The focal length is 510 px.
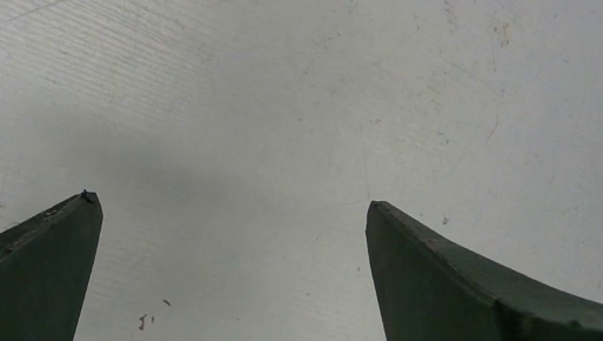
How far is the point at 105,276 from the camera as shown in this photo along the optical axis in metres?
0.258

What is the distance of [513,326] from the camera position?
7.1 cm

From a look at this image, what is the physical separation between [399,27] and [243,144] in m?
0.120

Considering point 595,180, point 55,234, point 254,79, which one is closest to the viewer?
point 55,234

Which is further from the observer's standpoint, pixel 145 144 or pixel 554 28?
pixel 554 28

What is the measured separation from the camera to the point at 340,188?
31.1cm

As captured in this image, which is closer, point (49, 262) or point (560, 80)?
point (49, 262)

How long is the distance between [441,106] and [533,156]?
0.294 feet

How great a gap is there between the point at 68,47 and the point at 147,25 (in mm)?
40

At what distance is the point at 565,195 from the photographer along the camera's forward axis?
0.396 metres

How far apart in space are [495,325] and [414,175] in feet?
0.862

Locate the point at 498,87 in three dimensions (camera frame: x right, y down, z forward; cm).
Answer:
(13.1, -5.6, 35.3)

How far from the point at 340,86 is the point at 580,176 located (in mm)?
215

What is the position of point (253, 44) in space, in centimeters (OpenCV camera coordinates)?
(-2.7, -6.9, 27.4)

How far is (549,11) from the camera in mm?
362

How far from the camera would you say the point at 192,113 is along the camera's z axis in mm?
265

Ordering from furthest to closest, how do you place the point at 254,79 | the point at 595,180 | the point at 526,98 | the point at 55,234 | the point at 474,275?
the point at 595,180, the point at 526,98, the point at 254,79, the point at 55,234, the point at 474,275

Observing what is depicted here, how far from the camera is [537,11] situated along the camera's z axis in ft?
1.172

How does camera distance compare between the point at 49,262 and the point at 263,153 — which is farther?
the point at 263,153

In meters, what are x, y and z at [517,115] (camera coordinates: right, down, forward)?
(0.147, -0.038, 0.364)

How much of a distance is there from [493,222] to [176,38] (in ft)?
0.818

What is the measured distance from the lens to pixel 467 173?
1.155ft

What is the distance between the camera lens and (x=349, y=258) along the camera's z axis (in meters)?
0.322
